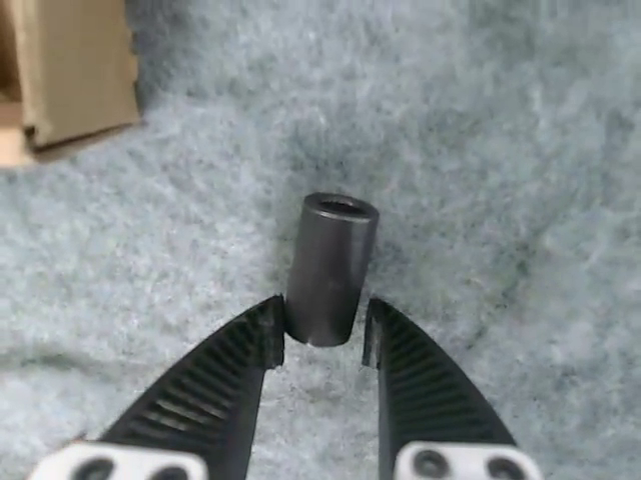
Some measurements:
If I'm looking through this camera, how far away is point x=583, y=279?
Around 11.7 cm
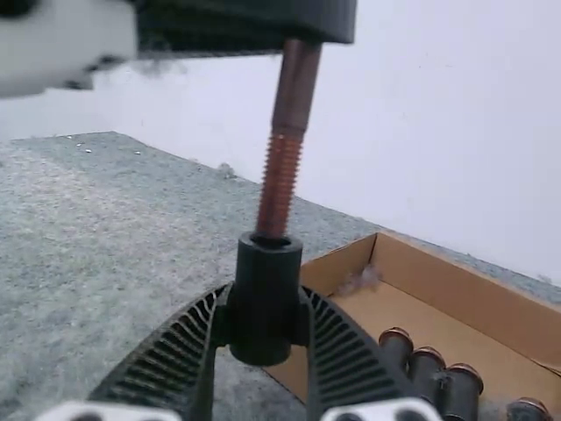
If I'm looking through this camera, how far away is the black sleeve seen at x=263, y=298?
Around 10.8 cm
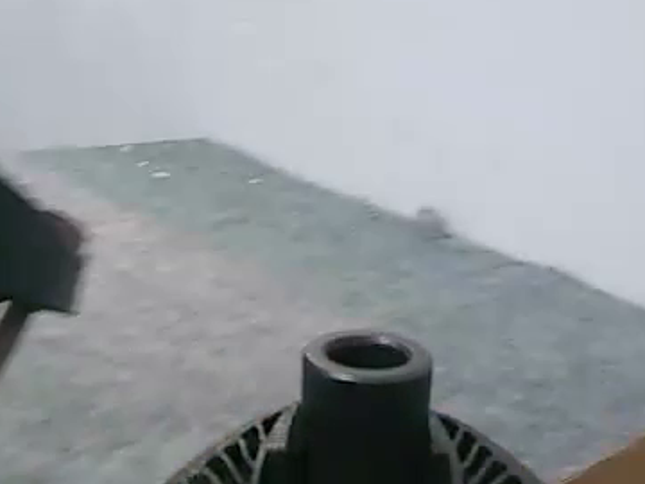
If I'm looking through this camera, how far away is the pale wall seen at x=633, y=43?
Around 43.4 cm
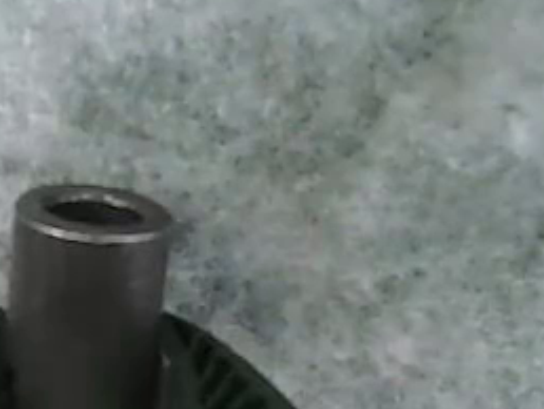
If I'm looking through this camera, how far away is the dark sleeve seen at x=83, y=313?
Around 10.6 cm
